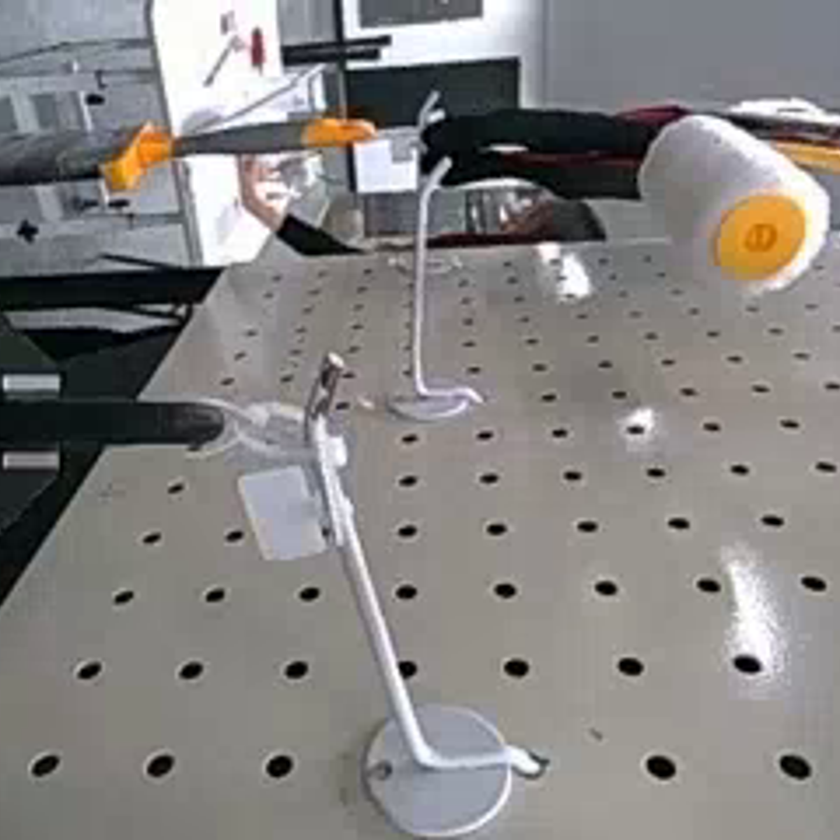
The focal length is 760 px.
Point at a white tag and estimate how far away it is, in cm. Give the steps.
Pixel: (281, 512)
Edge pixels: (250, 522), (321, 504)
Apparent span = sqrt((321 - 250)**2 + (522 - 504)**2) = 73 px
True span ~ 1.4 cm
Depth = focal length * true span / apparent span = 760 * 1.4 / 73 = 14.6 cm
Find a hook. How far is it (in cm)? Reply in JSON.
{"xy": [376, 614], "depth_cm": 15.5}
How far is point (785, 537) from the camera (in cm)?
23.3
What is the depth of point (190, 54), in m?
1.458
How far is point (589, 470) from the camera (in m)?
0.272
